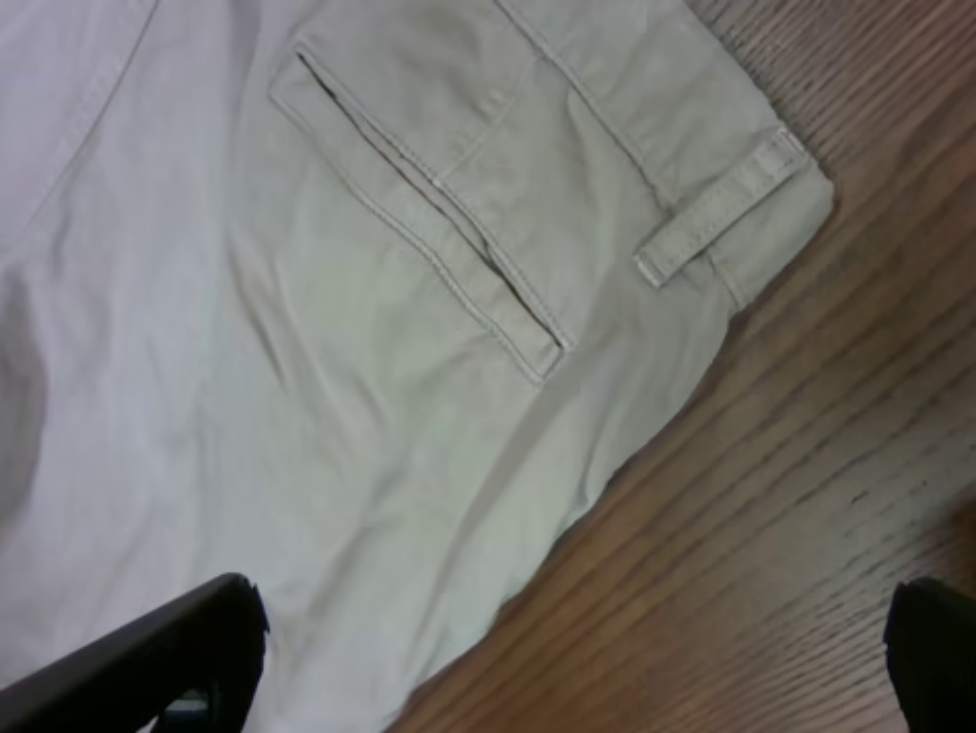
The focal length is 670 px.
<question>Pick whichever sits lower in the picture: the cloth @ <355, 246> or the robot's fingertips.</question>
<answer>The robot's fingertips.</answer>
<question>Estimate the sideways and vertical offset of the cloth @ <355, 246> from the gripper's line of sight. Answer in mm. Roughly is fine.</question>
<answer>Left: 84 mm, up: 9 mm.</answer>
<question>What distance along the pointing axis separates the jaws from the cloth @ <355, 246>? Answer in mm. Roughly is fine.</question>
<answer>175 mm.</answer>
